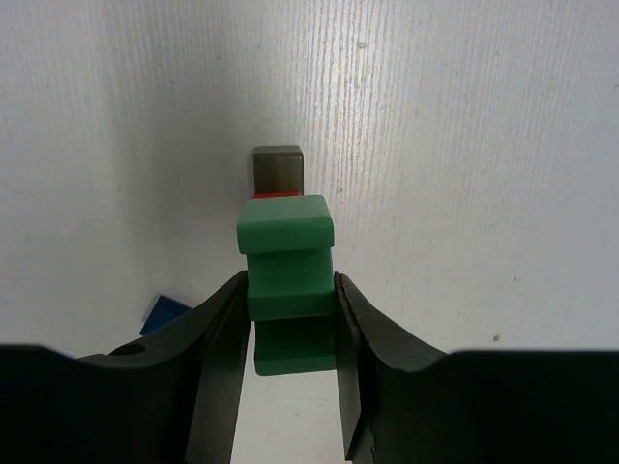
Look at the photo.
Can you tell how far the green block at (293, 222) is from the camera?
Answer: Somewhere near 12.0 centimetres.
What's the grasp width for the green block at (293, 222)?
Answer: Approximately 3.0 centimetres.
